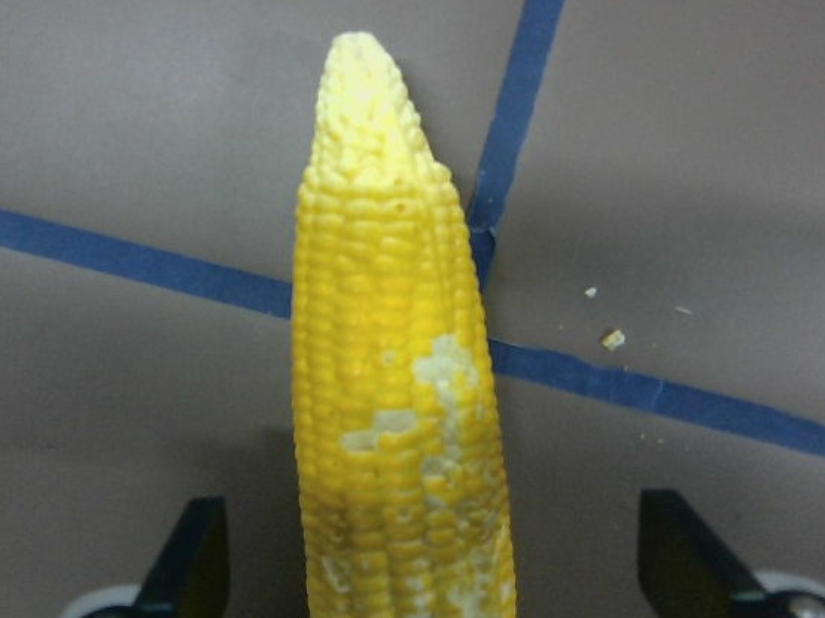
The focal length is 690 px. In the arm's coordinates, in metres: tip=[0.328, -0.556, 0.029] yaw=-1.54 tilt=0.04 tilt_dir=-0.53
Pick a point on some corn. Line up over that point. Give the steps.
Corn: pixel (404, 487)
Going straight down, the gripper lands at: (427, 510)
Gap right in the image: about -0.006 m
Gap up in the image: about 0.013 m
Image right, in the arm's axes = (cos(yaw), sin(yaw)) = (cos(-1.54), sin(-1.54)) = (0.031, -1.000)
Image up, in the arm's axes = (-sin(yaw), cos(yaw)) = (1.000, 0.031)
Move = gap right * image right + gap up * image up = -0.006 * (0.031, -1.000) + 0.013 * (1.000, 0.031) = (0.013, 0.006) m
Goal = tip + move = (0.328, -0.556) + (0.013, 0.006) = (0.341, -0.550) m
Length of the move = sqrt(0.013^2 + 0.006^2) = 0.014 m
Lined up before the move (within 0.02 m)? 0.014 < 0.02, so yes
